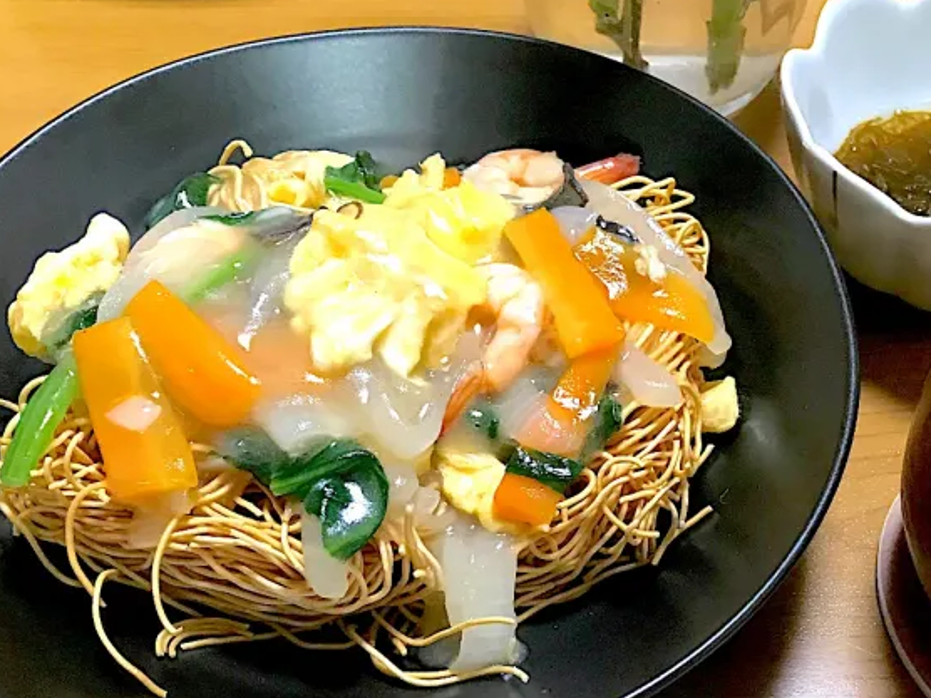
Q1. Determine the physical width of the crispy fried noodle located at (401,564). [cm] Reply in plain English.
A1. The crispy fried noodle located at (401,564) is approximately 13.8 cm in width.

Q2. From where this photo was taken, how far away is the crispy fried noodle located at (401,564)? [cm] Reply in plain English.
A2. Measured from the camera, the crispy fried noodle located at (401,564) is 33.2 cm away.

